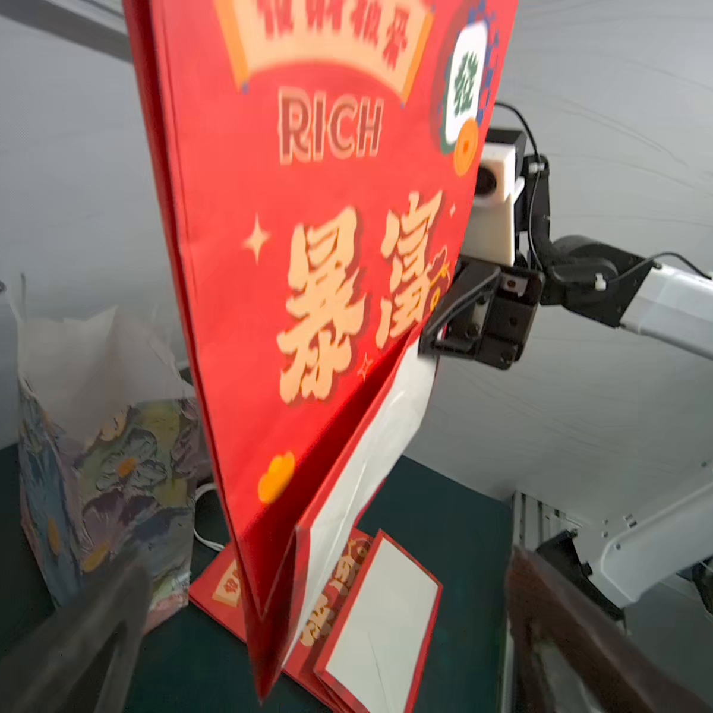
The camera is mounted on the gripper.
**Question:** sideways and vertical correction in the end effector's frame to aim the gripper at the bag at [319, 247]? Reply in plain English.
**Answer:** Move the gripper 0.2 centimetres left and 6.4 centimetres up.

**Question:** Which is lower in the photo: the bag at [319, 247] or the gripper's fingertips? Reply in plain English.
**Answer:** In the photo, the gripper's fingertips appear lower than the bag at [319, 247].

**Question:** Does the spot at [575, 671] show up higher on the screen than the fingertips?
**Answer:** No.

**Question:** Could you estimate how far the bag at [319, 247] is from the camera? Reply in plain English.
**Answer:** Somewhere near 9.7 centimetres.

